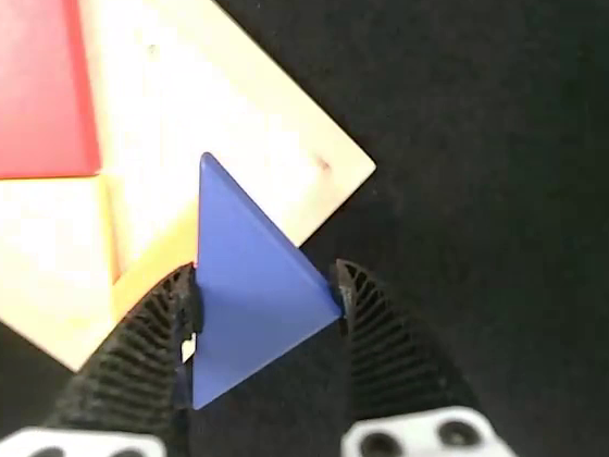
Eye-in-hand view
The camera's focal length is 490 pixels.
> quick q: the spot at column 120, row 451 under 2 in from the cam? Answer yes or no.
no
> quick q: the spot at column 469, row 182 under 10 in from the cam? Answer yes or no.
yes
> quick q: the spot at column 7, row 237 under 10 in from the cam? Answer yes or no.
yes
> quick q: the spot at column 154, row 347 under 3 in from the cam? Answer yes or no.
no
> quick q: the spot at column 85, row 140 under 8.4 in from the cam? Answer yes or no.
yes
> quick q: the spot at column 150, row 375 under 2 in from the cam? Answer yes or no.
no
